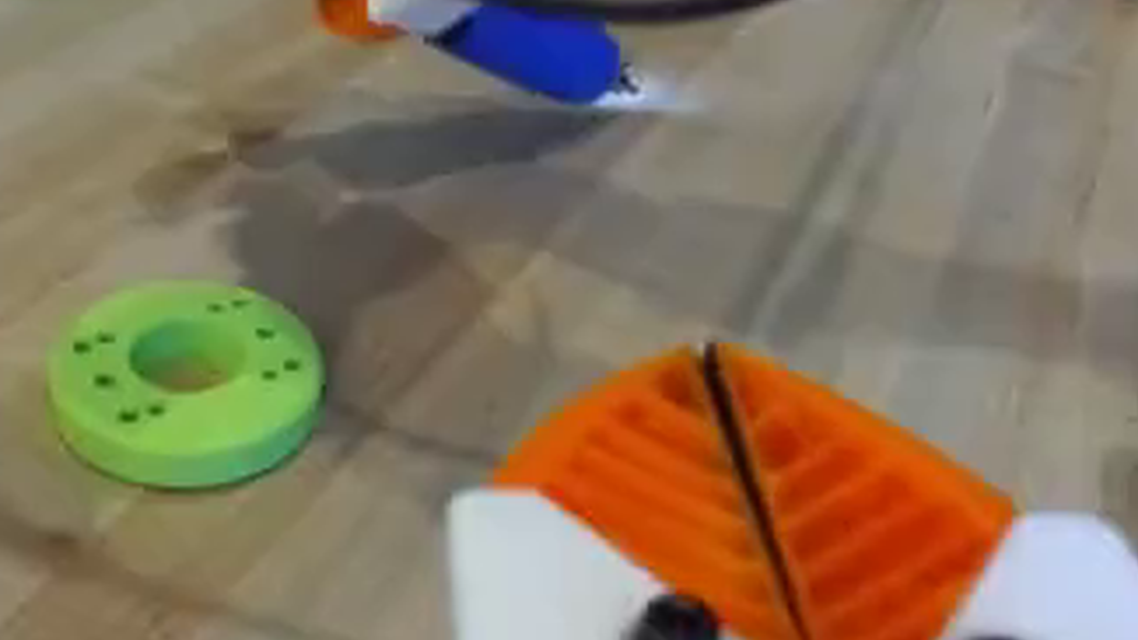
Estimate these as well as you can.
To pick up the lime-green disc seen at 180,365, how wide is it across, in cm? That'd be about 8.5 cm.
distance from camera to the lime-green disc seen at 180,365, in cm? 43.4 cm from the camera.
